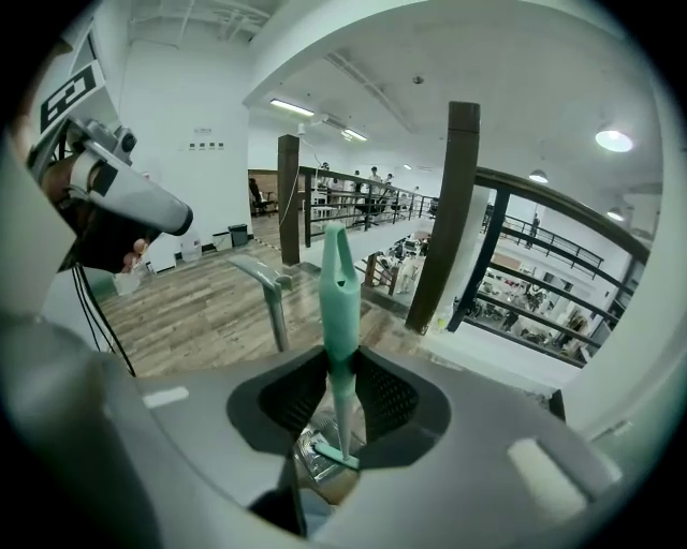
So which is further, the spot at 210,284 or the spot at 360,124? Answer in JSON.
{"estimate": "spot at 360,124"}

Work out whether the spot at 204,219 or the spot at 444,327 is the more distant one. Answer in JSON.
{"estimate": "spot at 204,219"}

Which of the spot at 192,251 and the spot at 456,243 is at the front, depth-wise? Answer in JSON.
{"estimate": "spot at 456,243"}

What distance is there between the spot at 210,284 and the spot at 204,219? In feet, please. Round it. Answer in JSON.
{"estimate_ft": 4}

